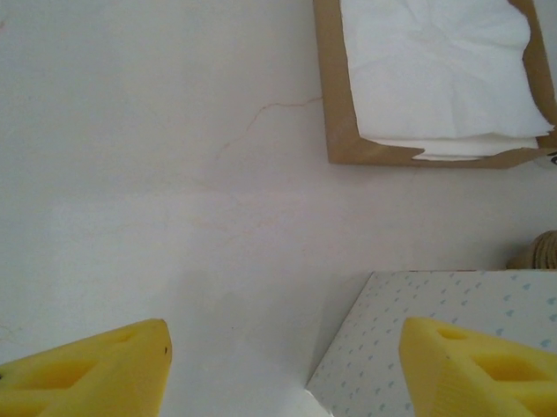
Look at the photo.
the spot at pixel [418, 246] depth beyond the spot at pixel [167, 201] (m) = 0.047
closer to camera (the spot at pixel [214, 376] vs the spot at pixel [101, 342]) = spot at pixel [101, 342]
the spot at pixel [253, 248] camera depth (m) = 0.277
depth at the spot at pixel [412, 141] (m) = 0.292
